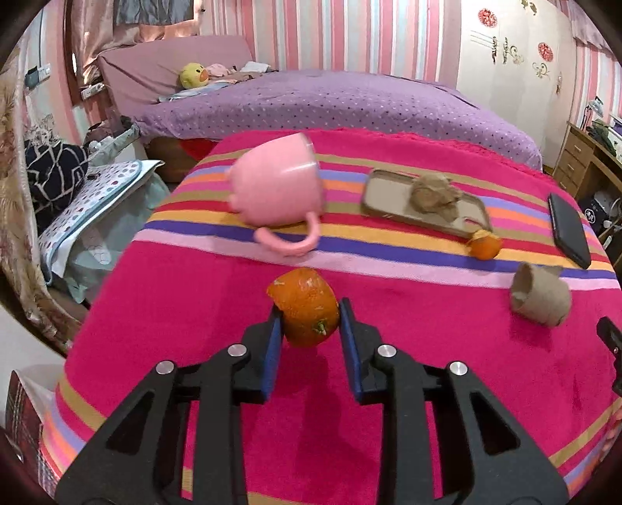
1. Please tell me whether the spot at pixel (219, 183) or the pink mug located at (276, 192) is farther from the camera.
That would be the spot at pixel (219, 183).
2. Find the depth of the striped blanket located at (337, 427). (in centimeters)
Somewhere near 10.4 cm.
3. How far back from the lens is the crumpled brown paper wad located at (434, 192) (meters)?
About 0.204 m.
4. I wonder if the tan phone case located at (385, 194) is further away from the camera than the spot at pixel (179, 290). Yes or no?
yes
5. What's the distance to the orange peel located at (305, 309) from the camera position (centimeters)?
10.1 cm.
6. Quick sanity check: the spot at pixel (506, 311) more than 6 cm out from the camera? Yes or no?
yes
